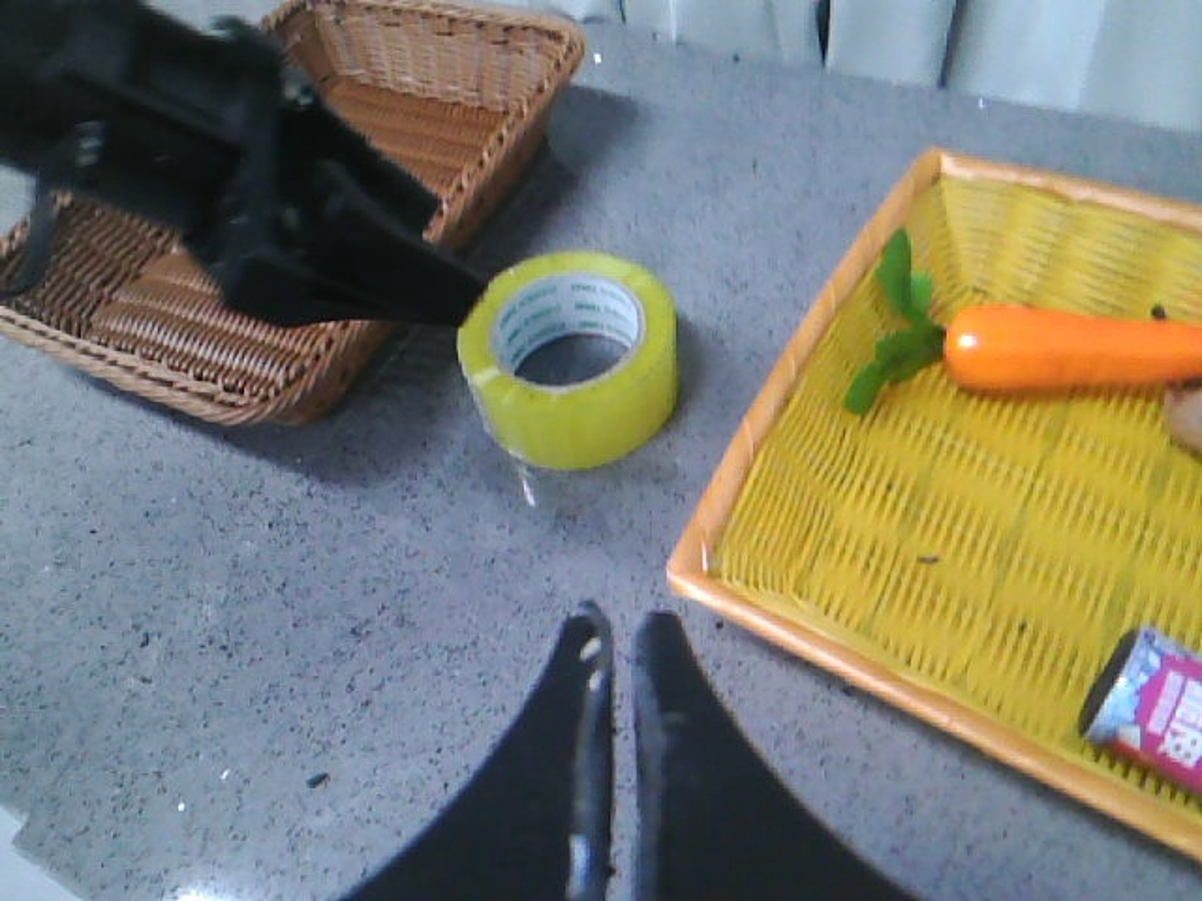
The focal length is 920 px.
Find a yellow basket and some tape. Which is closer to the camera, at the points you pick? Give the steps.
Yellow basket: at (953, 549), depth: about 41.0 cm
Tape: at (556, 295), depth: about 50.1 cm
Compare the depths: 41.0 < 50.1
Closer: yellow basket
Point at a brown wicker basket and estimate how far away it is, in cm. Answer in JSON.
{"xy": [447, 85], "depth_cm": 64.5}
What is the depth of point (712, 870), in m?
0.065
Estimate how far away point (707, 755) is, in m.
0.081
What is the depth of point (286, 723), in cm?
40.8
